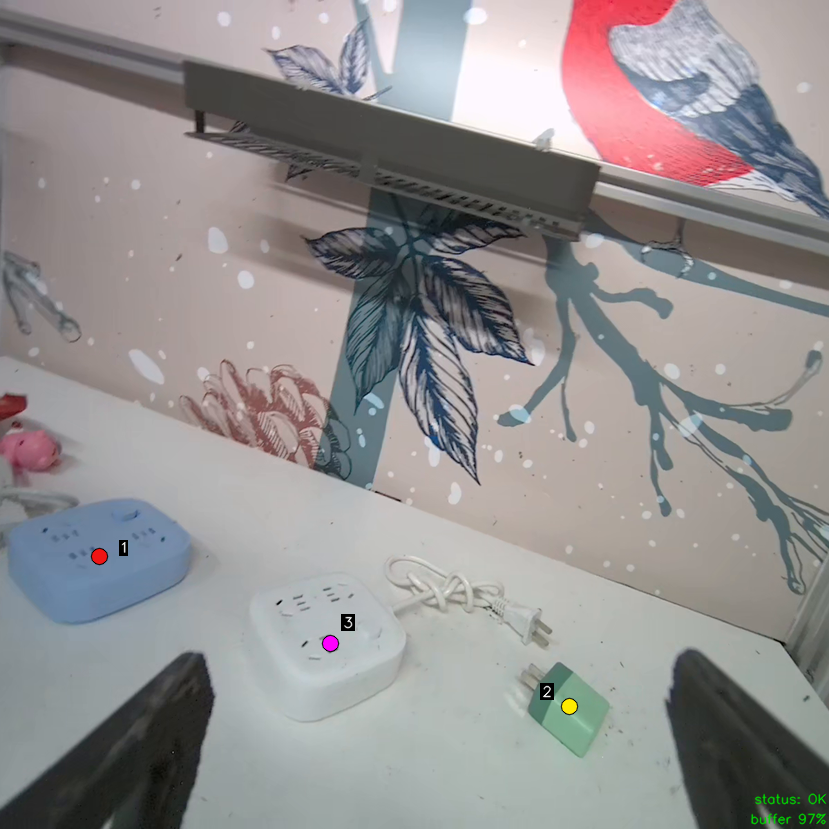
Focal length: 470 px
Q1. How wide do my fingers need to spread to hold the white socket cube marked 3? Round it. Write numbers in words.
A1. ten centimetres

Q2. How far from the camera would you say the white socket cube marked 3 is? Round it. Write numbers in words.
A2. thirty-two centimetres

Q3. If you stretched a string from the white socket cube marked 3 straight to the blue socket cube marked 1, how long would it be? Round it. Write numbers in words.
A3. eighteen centimetres

